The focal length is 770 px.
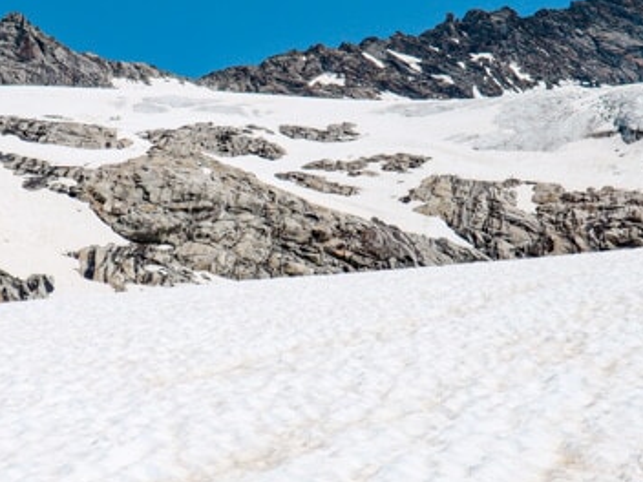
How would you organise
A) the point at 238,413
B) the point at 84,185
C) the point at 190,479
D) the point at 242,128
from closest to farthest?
the point at 190,479 < the point at 238,413 < the point at 84,185 < the point at 242,128

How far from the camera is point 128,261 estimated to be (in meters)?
34.6

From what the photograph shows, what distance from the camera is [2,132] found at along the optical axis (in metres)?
56.2

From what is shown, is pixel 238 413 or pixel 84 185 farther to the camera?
pixel 84 185

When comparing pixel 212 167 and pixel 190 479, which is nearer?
pixel 190 479

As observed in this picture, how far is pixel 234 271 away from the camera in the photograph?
37.6 m

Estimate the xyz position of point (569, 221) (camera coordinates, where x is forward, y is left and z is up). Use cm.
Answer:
(4991, -1494, 131)

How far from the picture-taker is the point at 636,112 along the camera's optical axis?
228ft

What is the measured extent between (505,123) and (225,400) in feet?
237

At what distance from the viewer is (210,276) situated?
36139 mm

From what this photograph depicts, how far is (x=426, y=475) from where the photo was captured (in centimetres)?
702

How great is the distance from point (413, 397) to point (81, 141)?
49647mm

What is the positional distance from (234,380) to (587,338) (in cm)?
612

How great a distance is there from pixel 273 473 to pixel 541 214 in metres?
45.5

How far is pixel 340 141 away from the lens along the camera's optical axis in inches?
2687

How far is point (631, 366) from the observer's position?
450 inches

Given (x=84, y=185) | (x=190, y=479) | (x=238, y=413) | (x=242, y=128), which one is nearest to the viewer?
(x=190, y=479)

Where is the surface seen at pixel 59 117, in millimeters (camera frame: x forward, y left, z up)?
(65564, 23427, 10944)

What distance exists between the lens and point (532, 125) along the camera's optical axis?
2933 inches

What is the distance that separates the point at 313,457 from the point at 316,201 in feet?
128

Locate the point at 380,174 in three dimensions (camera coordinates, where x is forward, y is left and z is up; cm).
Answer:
(5618, -390, 490)

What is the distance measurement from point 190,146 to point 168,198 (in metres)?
18.0
